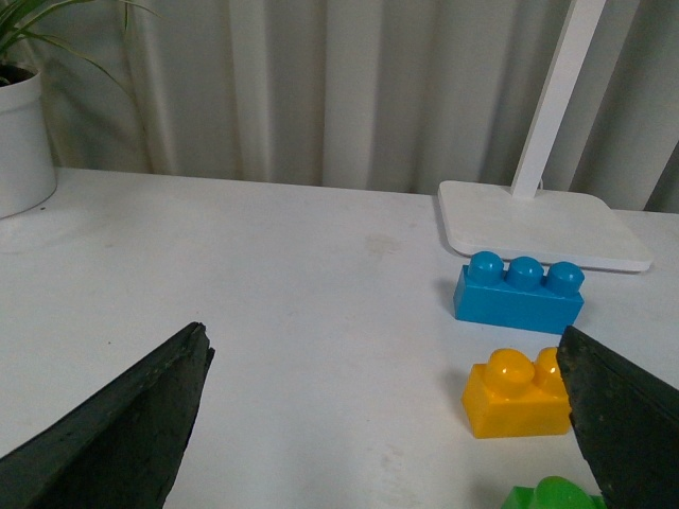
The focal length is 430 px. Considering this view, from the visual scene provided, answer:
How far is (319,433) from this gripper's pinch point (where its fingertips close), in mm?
199

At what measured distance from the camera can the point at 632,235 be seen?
1.608 feet

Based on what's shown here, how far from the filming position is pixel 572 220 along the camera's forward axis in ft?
1.695

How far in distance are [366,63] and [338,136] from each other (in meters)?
0.106

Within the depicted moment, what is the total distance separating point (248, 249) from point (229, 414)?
208 millimetres

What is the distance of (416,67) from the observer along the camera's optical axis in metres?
0.566

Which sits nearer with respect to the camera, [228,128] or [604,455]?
[604,455]

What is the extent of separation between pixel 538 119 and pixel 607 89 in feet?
0.516

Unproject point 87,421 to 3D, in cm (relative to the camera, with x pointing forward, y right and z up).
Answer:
(6.7, -4.0, -2.6)

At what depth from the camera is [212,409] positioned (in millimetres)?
286

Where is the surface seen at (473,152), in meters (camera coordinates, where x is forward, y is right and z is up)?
(0.597, 0.190, 0.153)

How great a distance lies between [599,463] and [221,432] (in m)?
0.238

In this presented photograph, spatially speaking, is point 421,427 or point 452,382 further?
point 452,382

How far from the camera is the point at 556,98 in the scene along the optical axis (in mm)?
470

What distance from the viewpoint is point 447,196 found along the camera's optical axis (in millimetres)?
553

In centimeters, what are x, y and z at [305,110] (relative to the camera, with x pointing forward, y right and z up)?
(61.3, -4.9, 21.7)

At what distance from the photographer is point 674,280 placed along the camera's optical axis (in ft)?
1.466

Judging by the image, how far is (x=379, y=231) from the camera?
0.502m

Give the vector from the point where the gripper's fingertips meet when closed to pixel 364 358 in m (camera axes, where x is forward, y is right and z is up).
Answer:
(0.230, 0.010, -0.059)

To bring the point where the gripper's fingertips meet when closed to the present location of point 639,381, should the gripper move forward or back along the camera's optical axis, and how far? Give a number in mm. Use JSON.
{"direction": "back", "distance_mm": 23}

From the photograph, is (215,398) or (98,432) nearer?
(98,432)

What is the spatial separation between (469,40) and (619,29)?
0.169 meters

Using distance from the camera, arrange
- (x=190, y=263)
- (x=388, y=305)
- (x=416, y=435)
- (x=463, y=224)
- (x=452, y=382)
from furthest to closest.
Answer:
1. (x=463, y=224)
2. (x=190, y=263)
3. (x=388, y=305)
4. (x=452, y=382)
5. (x=416, y=435)

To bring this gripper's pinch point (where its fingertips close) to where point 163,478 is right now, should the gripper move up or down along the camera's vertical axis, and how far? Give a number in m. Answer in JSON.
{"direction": "down", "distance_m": 0.024}

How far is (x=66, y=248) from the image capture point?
0.439m

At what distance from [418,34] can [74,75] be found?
47.7 cm

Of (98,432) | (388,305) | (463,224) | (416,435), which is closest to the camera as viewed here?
(98,432)
